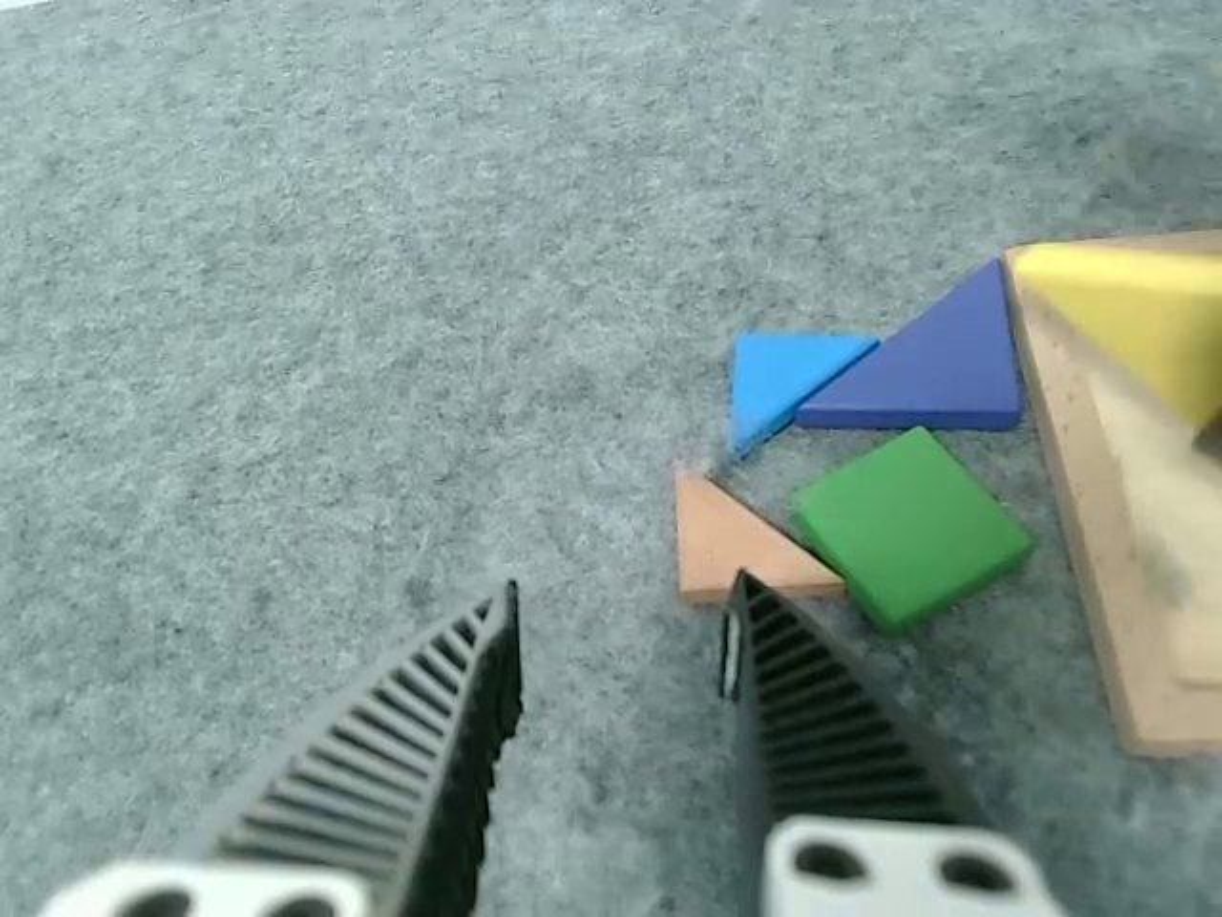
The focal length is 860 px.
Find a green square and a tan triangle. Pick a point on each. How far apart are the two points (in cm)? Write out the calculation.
Green square: at (902, 520), depth ~ 17.1 cm
Tan triangle: at (722, 535), depth ~ 17.8 cm
Offset in the image plane ~ 3.4 cm
Depth offset = 17.8 - 17.1 = 0.7 cm
Distance = sqrt(offset in the image plane**2 + depth offset**2) = sqrt(3.4**2 + 0.7**2) = 3.5 cm
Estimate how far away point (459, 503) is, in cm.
18.8
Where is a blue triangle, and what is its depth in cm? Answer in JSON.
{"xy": [783, 371], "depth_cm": 19.7}
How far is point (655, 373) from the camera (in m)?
0.203
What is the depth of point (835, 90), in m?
0.247
